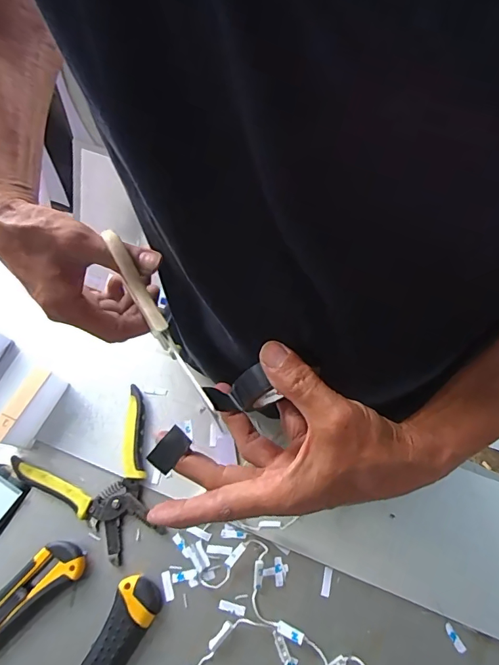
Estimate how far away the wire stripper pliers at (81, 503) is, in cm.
43.4
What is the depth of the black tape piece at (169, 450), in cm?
28.0
